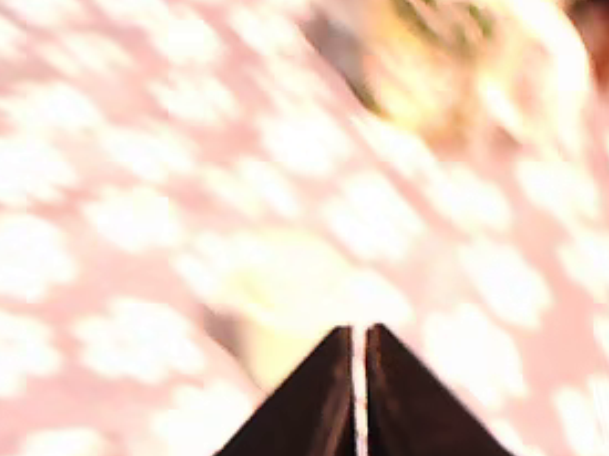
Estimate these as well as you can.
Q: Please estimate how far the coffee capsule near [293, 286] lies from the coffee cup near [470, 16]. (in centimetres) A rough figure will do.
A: My estimate is 12 cm.
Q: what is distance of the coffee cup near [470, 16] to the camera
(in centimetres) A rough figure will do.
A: Around 37 cm.
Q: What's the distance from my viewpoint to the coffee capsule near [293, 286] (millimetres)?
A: Around 340 mm.
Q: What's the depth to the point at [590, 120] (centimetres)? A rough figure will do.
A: Approximately 43 cm.
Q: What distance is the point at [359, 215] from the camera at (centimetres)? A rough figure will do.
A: Estimated at 37 cm.
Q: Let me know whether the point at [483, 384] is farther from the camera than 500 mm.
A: No.
